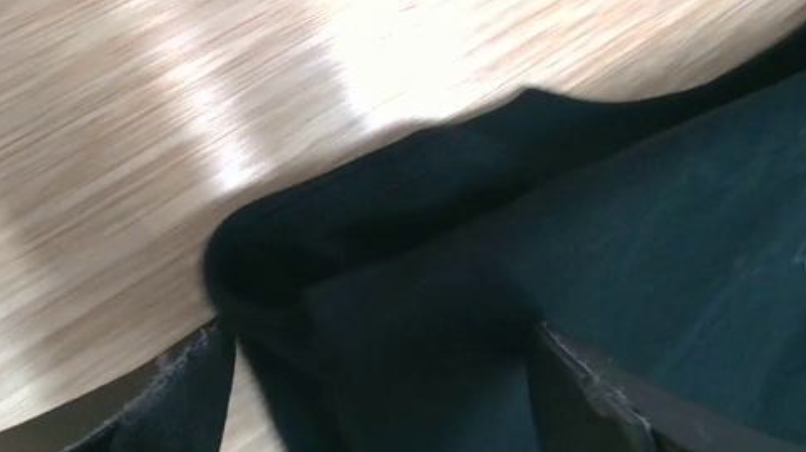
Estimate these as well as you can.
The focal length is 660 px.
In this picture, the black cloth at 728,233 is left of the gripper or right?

right

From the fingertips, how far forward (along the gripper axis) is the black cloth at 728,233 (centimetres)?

3.2

